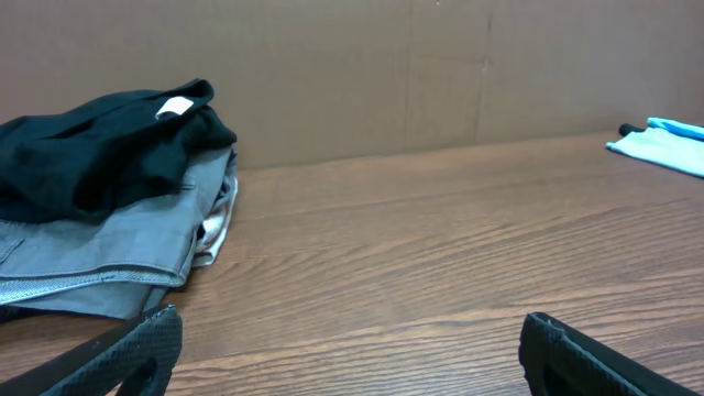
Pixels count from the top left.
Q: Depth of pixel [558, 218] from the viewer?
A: From where the picture was taken, pixel [558, 218] is about 45.0 cm away.
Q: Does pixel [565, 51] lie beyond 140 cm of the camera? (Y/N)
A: N
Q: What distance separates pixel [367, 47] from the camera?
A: The range from the camera to pixel [367, 47] is 55.6 cm.
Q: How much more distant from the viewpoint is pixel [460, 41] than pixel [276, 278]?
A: Subtracting the depth of pixel [276, 278] from that of pixel [460, 41] gives 21.8 cm.
